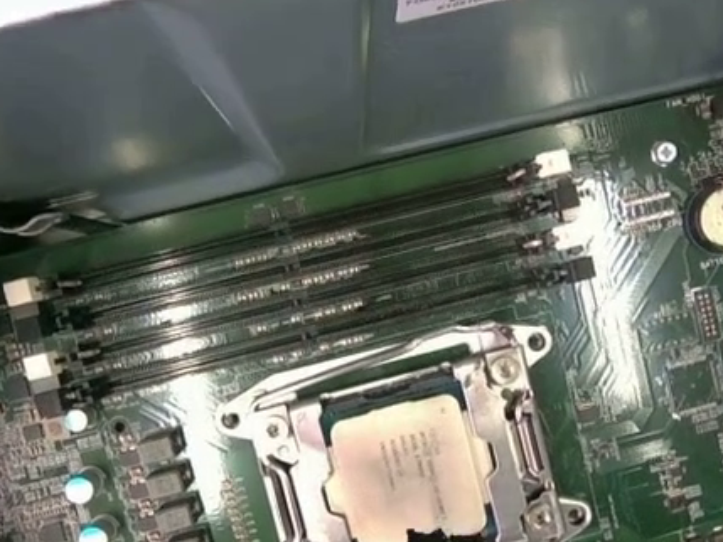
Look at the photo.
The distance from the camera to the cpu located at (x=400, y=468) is 193 mm.
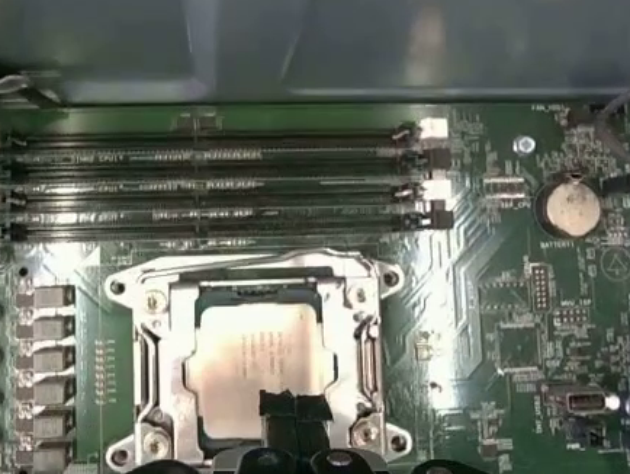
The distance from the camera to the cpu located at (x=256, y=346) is 193 mm.
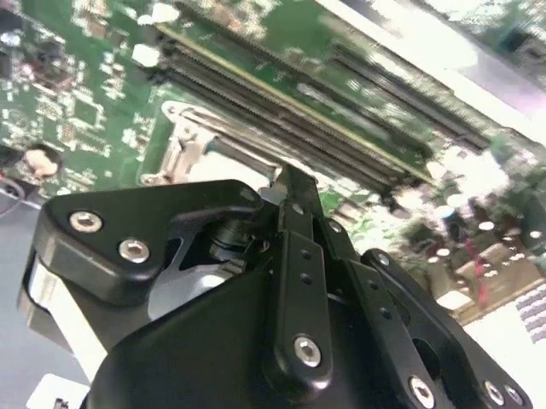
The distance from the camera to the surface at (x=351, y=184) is 200 mm.
